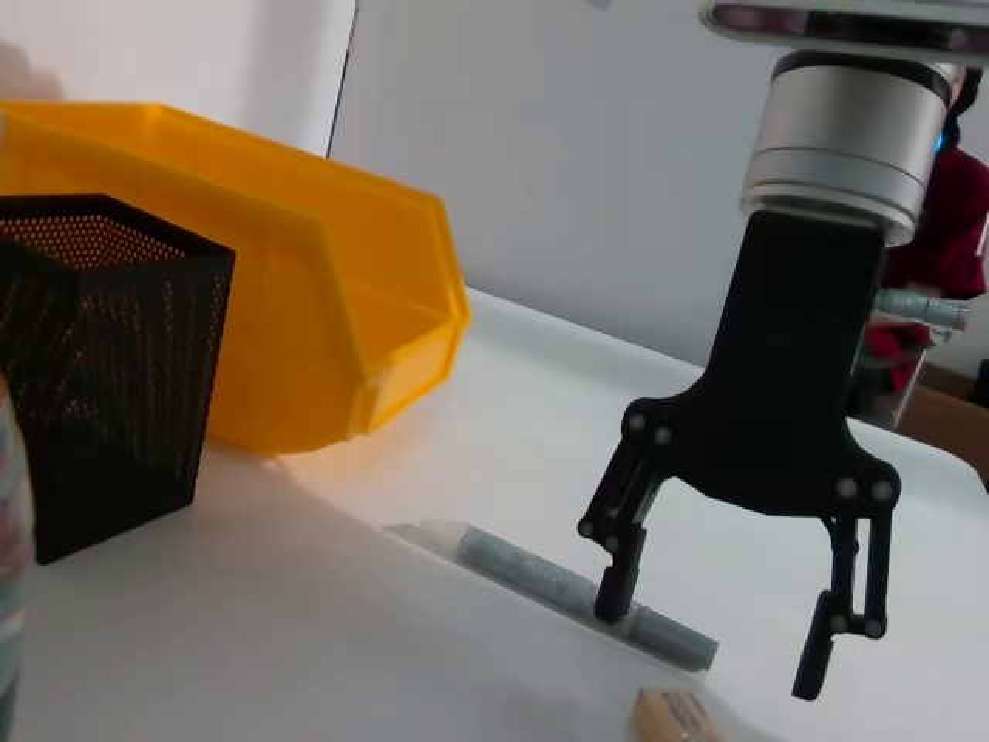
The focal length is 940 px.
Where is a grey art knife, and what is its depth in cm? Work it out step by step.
Position in the image: (541, 580)
Endpoints: (421, 524), (711, 661)
Apparent span = √((711 − 421)² + (661 − 524)²) = 321 px
Real span ≈ 13.5 cm
Distance = focal length × real span / apparent span = 940 × 13.5 / 321 = 39.5 cm
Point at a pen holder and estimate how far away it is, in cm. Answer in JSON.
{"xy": [93, 371], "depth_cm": 31.1}
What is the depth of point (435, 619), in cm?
35.6
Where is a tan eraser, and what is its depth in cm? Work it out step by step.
Position in the image: (679, 714)
Endpoints: (631, 714), (708, 714)
Apparent span = 708 − 631 = 77 px
Real span ≈ 2.6 cm
Distance = focal length × real span / apparent span = 940 × 2.6 / 77 = 31.7 cm
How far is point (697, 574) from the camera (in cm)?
44.5
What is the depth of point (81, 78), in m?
0.543
